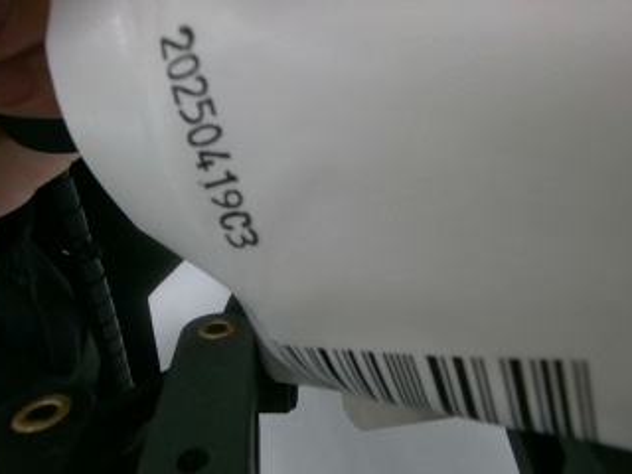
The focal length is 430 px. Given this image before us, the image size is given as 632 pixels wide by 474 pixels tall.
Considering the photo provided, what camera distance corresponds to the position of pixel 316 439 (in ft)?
0.664

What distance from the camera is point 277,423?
22.4 cm

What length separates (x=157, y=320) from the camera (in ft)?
1.221

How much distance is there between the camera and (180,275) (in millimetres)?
396

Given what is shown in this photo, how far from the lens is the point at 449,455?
0.162 m

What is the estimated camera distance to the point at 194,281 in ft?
1.228

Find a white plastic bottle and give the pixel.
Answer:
(465, 198)
